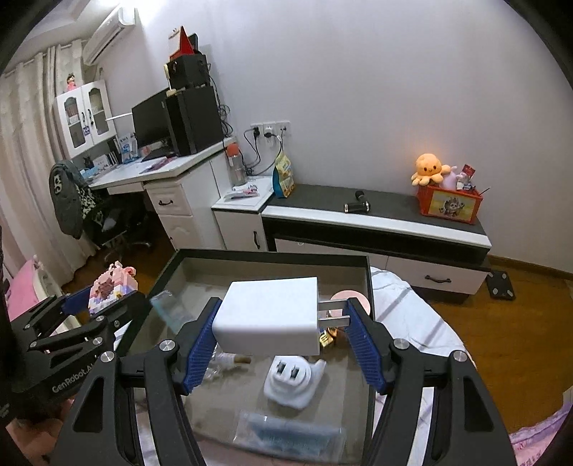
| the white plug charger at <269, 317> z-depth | 0.095 m |
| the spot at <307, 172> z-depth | 1.250 m |
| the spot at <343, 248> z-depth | 1.013 m |
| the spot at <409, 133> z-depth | 0.886 m |
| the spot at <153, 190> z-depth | 1.007 m |
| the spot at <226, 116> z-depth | 1.174 m |
